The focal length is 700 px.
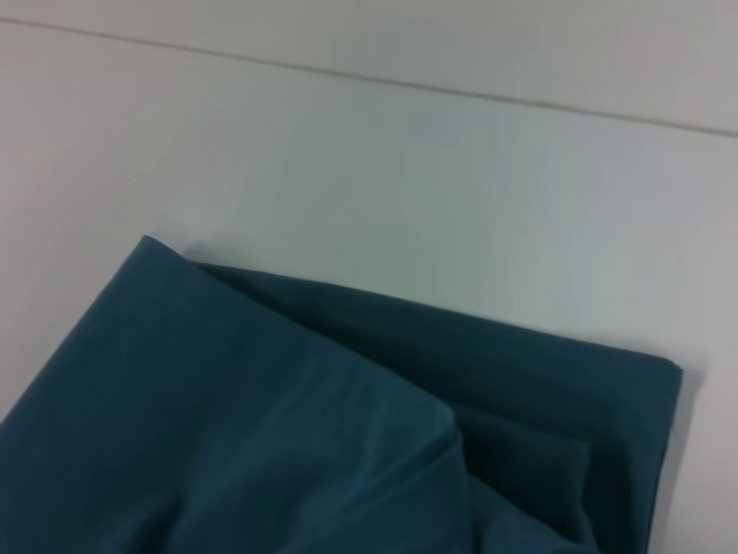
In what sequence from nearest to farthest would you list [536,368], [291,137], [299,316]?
[536,368]
[299,316]
[291,137]

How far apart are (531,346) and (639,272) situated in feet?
0.18

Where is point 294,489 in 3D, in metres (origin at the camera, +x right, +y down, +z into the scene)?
(-0.029, 0.076, 0.254)

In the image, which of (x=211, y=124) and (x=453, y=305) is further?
(x=211, y=124)

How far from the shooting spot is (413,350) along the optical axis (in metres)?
0.28

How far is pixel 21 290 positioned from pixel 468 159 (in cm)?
23.3

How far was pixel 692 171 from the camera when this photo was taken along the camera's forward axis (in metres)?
0.30

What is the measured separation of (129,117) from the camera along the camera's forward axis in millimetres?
399

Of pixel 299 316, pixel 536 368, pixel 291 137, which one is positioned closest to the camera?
pixel 536 368

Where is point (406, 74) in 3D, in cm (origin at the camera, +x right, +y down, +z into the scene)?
(1.6, -10.7, 36.3)

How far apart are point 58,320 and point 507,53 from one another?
0.846 ft

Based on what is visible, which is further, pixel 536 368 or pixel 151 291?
pixel 151 291

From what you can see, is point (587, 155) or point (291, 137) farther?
point (291, 137)

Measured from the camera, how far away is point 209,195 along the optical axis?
0.36m

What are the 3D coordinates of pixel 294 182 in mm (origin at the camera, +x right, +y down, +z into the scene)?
(-40, -49, 347)

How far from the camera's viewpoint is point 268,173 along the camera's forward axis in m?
0.35

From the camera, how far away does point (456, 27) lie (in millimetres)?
370

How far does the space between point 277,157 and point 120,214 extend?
87 millimetres

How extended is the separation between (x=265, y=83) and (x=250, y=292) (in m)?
0.13

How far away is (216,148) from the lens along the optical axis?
372 mm

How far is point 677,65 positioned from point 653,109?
2.8 cm

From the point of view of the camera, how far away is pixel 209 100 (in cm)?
39.0

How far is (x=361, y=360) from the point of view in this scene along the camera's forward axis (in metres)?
0.28
